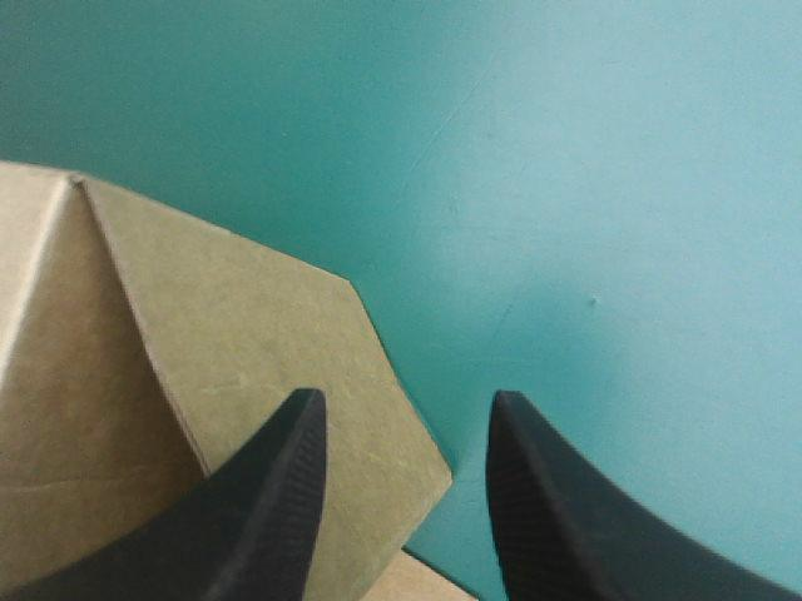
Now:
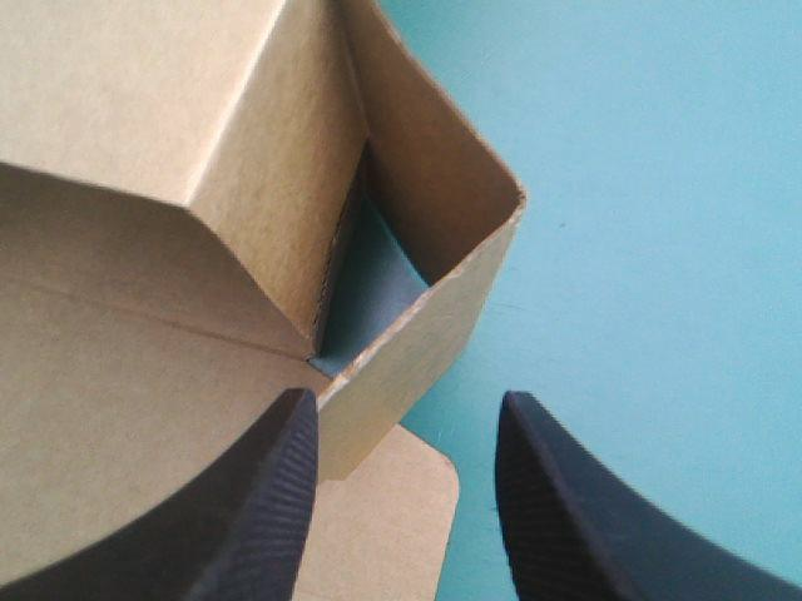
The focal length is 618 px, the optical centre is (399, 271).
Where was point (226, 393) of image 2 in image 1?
hidden
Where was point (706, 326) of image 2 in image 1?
[788, 431]
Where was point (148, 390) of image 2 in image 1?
hidden
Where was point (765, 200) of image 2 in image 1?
out of view
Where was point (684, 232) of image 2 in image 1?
[753, 306]
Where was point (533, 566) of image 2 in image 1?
on the gripper
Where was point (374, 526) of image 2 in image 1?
out of view
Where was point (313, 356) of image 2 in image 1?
hidden
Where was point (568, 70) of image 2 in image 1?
[579, 100]
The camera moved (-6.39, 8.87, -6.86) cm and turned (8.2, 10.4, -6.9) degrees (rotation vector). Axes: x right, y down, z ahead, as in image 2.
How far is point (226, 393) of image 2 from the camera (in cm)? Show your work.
Same point in image 1: hidden, so can't triangulate
Estimated depth ≈ 33.7 cm
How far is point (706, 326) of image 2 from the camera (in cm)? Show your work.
Same point in image 1: (788, 431)
Lens distortion: small
With the camera's turn undone = (788, 431) rotated by (-8.2, -10.4, 6.9) degrees = (636, 549)
Parallax in y = 549 − 326 = 223 px
Pixels from centre = 549 − 271 = 278 px
Depth = (focal length × move down − pixels from centre × move ahead) ÷ parallax = (618 × 8.87 − 278 × (-6.86)) ÷ 223 = (5481.66 − (-1907.08)) ÷ 223 = 7388.74 ÷ 223 = 33.1 cm
